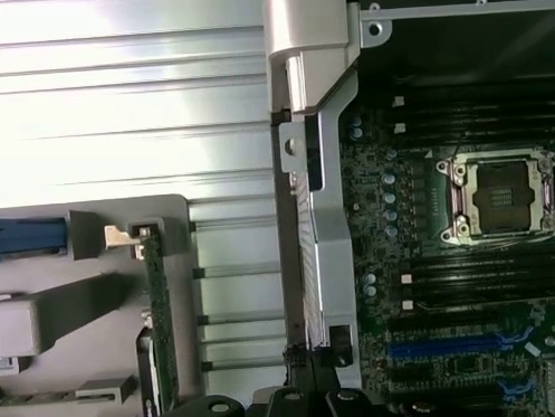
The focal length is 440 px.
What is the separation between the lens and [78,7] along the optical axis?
14.86 inches

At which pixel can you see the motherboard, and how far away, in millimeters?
(466, 296), 347 millimeters

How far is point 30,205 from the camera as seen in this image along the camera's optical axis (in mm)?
371

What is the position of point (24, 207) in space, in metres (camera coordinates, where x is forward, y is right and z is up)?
(0.371, -0.213, 0.001)

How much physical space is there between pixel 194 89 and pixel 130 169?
8.6cm

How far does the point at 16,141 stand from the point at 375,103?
0.985 feet

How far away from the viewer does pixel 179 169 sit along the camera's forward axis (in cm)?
37.3

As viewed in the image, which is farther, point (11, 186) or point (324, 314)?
point (11, 186)

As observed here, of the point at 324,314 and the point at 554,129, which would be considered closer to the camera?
the point at 324,314

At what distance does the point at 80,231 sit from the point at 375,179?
0.767ft

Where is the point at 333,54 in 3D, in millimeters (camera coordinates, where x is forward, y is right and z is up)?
(207, 26, 71)

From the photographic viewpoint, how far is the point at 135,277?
36.5 cm

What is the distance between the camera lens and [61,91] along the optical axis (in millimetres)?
376

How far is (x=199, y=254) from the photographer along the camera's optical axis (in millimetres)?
371

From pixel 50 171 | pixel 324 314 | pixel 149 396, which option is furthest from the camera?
pixel 50 171

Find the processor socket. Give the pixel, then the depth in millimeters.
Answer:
(503, 195), 349 millimeters

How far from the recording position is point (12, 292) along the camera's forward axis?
363 mm

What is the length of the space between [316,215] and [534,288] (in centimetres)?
24.0

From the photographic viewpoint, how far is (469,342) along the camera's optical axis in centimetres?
34.6
